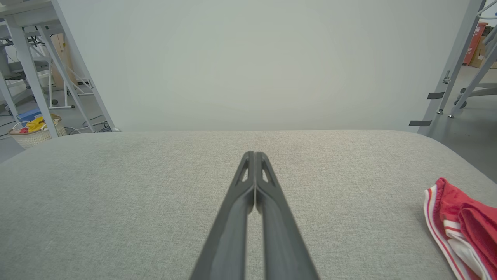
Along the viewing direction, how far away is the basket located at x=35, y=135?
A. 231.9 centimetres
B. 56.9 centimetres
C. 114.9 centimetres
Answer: C
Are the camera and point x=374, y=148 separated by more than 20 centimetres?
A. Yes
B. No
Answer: A
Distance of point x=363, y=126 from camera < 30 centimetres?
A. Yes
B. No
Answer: B
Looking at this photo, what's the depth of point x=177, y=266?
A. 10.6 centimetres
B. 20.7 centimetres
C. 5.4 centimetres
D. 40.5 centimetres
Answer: B
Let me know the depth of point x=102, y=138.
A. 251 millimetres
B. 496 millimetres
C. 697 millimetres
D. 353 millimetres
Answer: B
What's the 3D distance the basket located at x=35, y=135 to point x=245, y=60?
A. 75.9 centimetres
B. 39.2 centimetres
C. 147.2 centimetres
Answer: C
